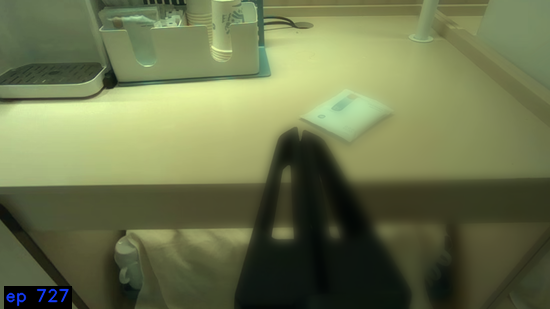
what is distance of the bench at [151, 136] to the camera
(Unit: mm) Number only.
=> 496
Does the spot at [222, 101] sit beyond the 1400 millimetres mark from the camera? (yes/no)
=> No
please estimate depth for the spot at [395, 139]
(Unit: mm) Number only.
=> 483
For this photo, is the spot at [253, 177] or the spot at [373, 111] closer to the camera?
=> spot at [253, 177]
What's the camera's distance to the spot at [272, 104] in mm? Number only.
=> 563
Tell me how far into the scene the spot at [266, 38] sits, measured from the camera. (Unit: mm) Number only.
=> 814
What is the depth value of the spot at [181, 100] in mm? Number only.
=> 579
